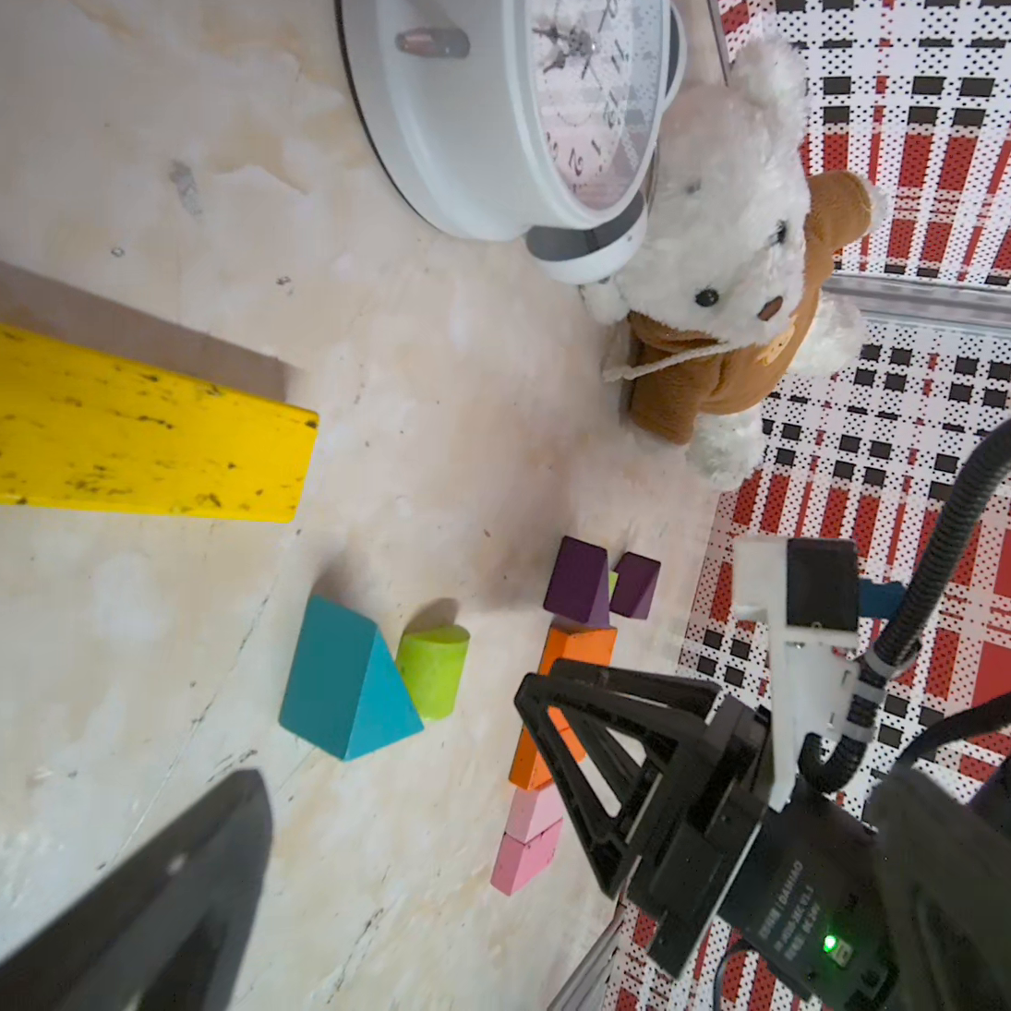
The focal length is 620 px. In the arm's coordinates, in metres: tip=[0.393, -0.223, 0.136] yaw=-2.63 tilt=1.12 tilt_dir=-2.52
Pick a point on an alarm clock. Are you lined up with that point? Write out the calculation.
Alarm clock: at (499, 67)
Spot straight below the gripper: (104, 599)
Error right in the image ~ 0.090 m
Error up in the image ~ 0.109 m
Image right, in the arm's axes = (cos(yaw), sin(yaw)) = (cos(-2.63), sin(-2.63)) = (-0.872, -0.490)
Image up, in the arm's axes = (-sin(yaw), cos(yaw)) = (0.490, -0.872)
Move = error right * image right + error up * image up = 0.090 * (-0.872, -0.490) + 0.109 * (0.490, -0.872) = (-0.025, -0.139) m
Goal = tip + move = (0.393, -0.223) + (-0.025, -0.139) = (0.368, -0.362) m
Length of the move = sqrt((-0.025)**2 + (-0.139)**2) = 0.141 m
Lined up (within 0.02 m)? 0.141 >= 0.02, so no
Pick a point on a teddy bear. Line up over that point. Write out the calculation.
Teddy bear: at (728, 218)
Spot straight below the gripper: (104, 599)
Error right in the image ~ 0.237 m
Error up in the image ~ 0.072 m
Image right, in the arm's axes = (cos(yaw), sin(yaw)) = (cos(-2.63), sin(-2.63)) = (-0.872, -0.490)
Image up, in the arm's axes = (-sin(yaw), cos(yaw)) = (0.490, -0.872)
Move = error right * image right + error up * image up = 0.237 * (-0.872, -0.490) + 0.072 * (0.490, -0.872) = (-0.171, -0.179) m
Goal = tip + move = (0.393, -0.223) + (-0.171, -0.179) = (0.222, -0.402) m
Length of the move = sqrt((-0.171)**2 + (-0.179)**2) = 0.248 m
Lined up to begin with (within 0.02 m)? 0.248 >= 0.02, so no
